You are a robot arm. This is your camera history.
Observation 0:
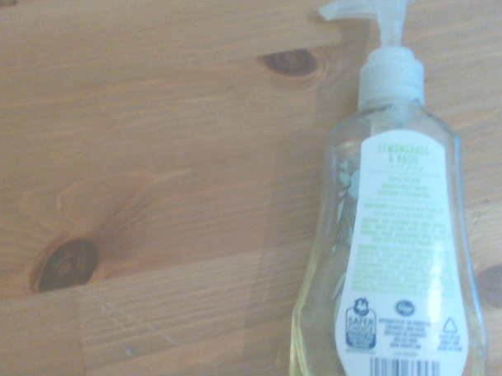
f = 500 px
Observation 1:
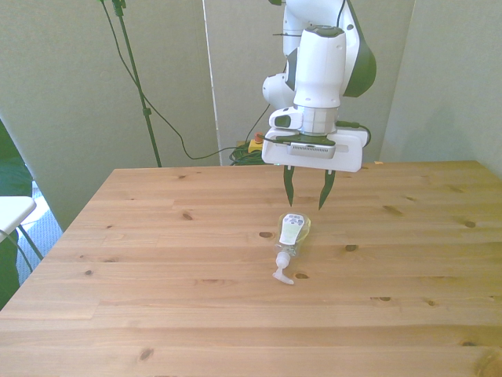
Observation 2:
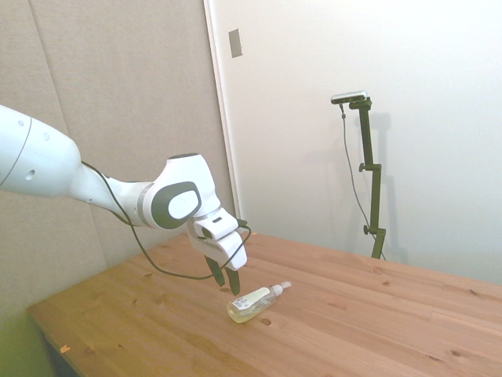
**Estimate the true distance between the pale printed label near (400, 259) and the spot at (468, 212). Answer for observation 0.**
74 mm

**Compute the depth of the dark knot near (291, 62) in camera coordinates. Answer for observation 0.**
243 mm

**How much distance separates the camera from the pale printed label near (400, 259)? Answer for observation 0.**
176 mm

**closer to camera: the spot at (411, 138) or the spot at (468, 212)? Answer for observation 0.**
the spot at (411, 138)

